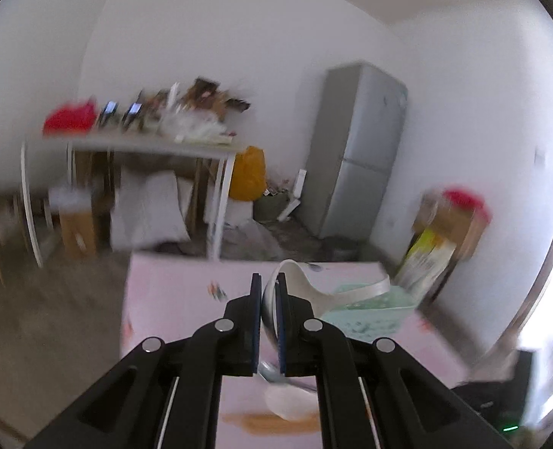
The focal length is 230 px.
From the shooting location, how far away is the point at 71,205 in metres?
0.89

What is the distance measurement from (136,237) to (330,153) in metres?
1.70

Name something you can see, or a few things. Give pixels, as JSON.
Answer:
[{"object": "white ladle-like spoon", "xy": [305, 285]}]

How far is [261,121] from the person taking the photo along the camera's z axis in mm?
2074

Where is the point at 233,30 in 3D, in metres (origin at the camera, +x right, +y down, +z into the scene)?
(-0.388, -1.847, 1.621)

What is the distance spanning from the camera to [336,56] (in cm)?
196.8

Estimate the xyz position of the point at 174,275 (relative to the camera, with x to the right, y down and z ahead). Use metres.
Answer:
(-0.232, 0.117, 0.490)

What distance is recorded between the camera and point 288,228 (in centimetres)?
221.5

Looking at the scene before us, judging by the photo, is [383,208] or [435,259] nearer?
[435,259]

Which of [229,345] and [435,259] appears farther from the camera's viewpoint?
[435,259]

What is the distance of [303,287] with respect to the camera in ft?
0.51

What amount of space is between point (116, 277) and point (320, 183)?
1.79 meters

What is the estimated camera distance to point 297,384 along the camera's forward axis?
1.014 feet

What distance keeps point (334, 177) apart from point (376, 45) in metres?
1.87

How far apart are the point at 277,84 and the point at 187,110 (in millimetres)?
1399

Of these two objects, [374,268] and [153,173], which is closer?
[374,268]

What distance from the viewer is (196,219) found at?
1.75 meters

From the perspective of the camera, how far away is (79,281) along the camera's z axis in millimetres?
866
